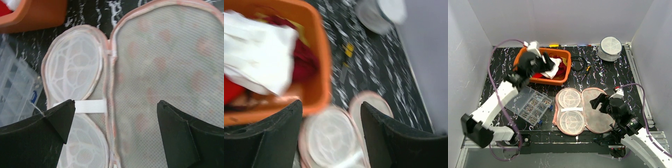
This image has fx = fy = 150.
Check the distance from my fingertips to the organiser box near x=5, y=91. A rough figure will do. The separation between the fingertips and the organiser box near x=5, y=91 measures 0.40m.
